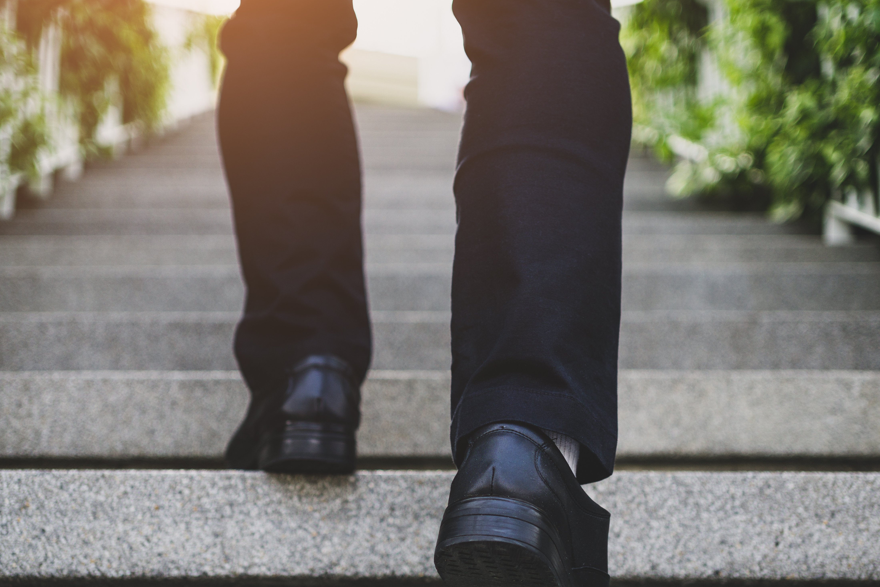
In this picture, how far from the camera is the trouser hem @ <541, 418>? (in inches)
23.3 in.

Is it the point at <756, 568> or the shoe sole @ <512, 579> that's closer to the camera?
The shoe sole @ <512, 579>.

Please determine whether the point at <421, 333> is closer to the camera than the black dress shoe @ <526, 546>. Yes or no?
No.

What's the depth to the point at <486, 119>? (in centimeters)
64.5 cm.

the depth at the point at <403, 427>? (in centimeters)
101.2 cm.

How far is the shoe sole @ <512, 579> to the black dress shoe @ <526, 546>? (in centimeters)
3.4 cm.

